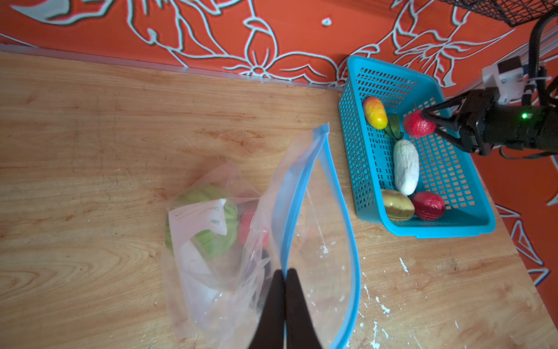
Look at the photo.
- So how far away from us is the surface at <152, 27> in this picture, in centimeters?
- 36.2 cm from the camera.
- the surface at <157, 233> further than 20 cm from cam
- yes
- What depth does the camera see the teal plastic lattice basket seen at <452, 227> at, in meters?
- Close to 0.328 m.
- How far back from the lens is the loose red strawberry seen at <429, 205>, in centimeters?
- Roughly 40.7 cm from the viewpoint.
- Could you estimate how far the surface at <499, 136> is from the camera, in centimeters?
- 30.0 cm, roughly.
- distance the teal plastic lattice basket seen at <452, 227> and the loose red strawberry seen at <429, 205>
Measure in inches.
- Somewhere around 3.3 in.
